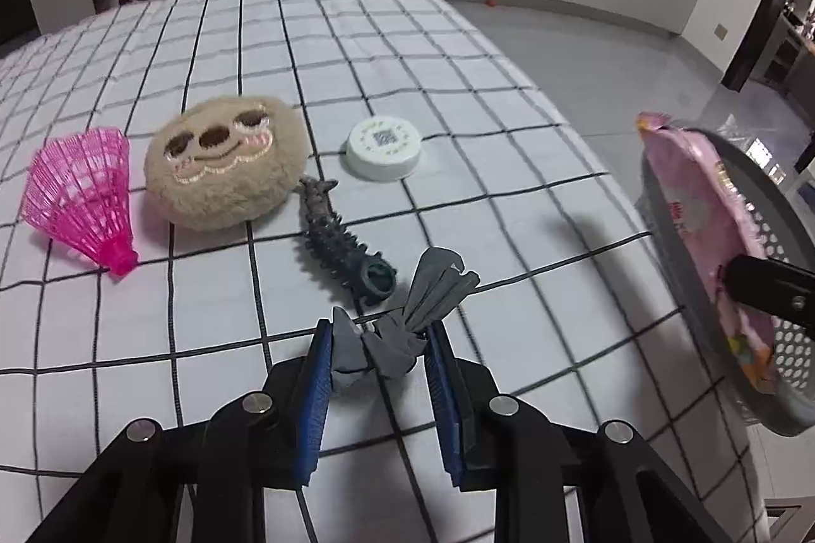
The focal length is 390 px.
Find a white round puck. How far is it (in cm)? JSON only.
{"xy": [385, 148], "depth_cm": 19.0}
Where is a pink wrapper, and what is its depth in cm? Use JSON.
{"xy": [690, 203], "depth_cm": 12.3}
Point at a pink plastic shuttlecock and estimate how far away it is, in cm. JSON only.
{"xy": [84, 197], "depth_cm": 13.8}
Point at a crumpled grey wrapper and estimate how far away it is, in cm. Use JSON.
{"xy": [431, 292], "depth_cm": 13.0}
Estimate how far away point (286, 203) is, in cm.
17.8
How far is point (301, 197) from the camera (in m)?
0.181
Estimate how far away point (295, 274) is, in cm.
15.7
